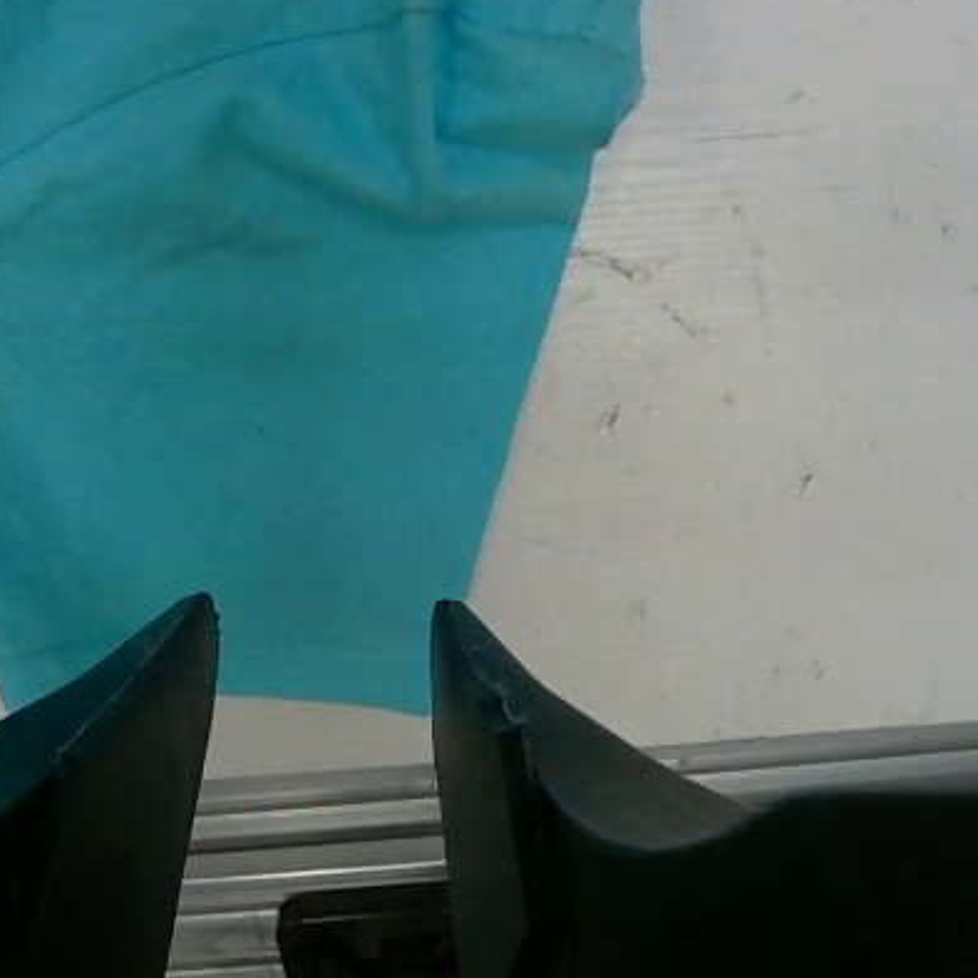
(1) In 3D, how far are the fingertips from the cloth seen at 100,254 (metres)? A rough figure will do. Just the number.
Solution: 0.09
